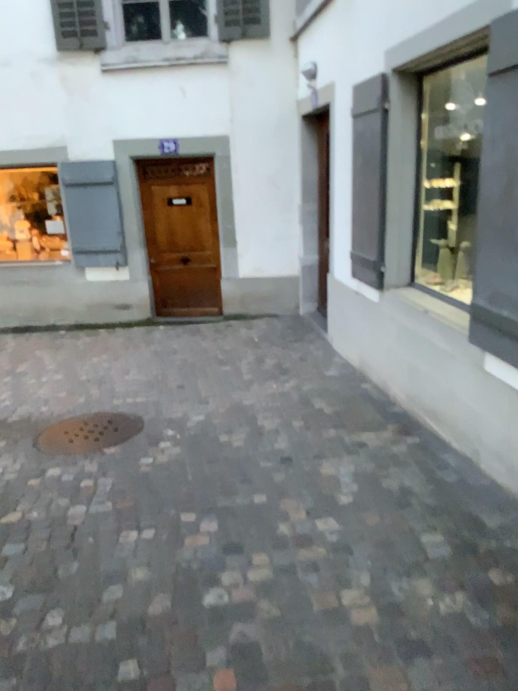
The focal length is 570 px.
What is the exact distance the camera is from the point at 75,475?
10.9 ft

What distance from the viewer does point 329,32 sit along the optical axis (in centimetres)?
478

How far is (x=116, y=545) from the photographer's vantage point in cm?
253

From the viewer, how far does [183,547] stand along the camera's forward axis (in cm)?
246

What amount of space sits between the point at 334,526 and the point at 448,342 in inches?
48.8

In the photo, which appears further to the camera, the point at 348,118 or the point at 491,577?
the point at 348,118

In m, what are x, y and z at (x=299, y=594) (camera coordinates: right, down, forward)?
(0.15, 0.95, 2.11)

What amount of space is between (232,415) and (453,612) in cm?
227

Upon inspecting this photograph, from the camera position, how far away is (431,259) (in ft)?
13.4

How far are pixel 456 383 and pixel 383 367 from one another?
46.2 inches

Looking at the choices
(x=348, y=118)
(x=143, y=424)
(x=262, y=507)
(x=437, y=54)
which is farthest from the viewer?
(x=348, y=118)

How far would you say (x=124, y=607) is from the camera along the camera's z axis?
2.12 m

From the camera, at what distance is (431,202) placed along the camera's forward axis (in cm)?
394

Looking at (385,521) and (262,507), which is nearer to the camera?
(385,521)

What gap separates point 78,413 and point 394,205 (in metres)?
2.77

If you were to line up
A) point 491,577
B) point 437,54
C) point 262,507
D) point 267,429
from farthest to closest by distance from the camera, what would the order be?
point 267,429
point 437,54
point 262,507
point 491,577

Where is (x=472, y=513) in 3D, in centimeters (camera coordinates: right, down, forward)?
(95, 78, 253)

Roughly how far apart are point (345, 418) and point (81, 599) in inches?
83.0

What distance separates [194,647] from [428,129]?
11.2 ft

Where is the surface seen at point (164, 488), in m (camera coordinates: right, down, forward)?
(-0.50, 0.80, 3.03)

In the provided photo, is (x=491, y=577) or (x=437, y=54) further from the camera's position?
(x=437, y=54)

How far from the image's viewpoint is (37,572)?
2.39 meters

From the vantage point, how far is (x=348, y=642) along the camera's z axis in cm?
185
